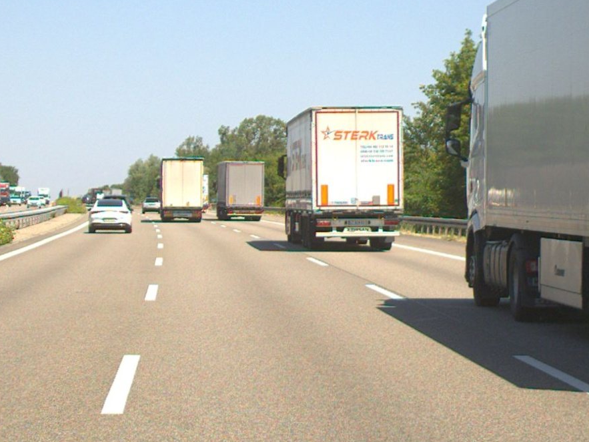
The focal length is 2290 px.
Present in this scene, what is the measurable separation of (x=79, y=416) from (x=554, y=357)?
23.8 feet

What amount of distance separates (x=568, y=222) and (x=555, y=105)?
171 cm

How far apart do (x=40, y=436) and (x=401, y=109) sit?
4883 centimetres

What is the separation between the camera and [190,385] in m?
18.7

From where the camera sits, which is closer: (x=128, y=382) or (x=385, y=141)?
(x=128, y=382)

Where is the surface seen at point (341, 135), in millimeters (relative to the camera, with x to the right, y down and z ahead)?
(1282, -2334, 62611)

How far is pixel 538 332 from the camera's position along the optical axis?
26155mm

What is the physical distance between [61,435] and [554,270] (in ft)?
41.0

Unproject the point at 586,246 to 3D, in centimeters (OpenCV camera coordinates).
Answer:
(309, 26, 2421)

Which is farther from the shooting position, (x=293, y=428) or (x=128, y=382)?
(x=128, y=382)

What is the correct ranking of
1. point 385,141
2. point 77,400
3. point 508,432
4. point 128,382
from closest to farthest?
point 508,432, point 77,400, point 128,382, point 385,141

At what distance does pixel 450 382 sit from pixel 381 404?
7.63 ft

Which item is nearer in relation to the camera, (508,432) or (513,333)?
(508,432)

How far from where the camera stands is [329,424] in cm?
1548

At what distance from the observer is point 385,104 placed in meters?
62.8

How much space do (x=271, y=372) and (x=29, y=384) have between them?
2368 millimetres

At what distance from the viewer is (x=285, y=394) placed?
58.6 feet

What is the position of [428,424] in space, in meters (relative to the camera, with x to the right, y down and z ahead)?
(0.90, 1.36, 15.43)

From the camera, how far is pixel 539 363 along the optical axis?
831 inches

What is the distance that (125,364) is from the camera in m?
20.8

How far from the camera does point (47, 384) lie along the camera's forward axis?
61.6 ft

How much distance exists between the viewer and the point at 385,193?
62906 mm

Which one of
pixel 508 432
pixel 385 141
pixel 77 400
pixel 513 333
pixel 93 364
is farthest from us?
pixel 385 141
